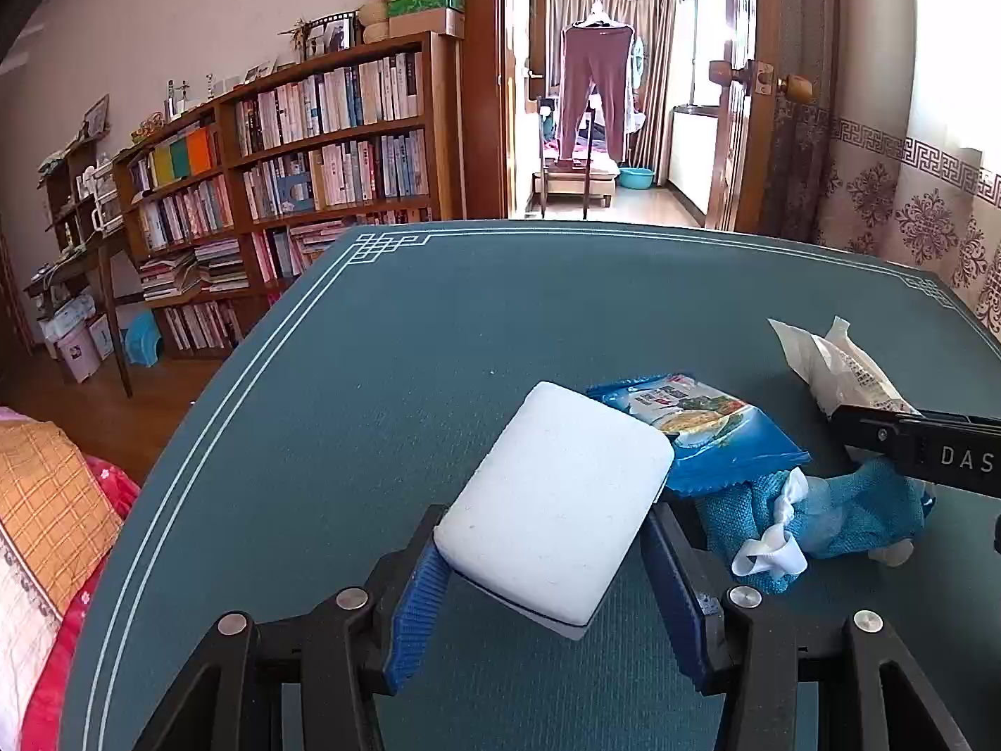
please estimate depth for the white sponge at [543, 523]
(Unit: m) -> 0.101
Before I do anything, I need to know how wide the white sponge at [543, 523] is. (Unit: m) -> 0.043
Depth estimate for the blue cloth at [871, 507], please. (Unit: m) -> 0.134
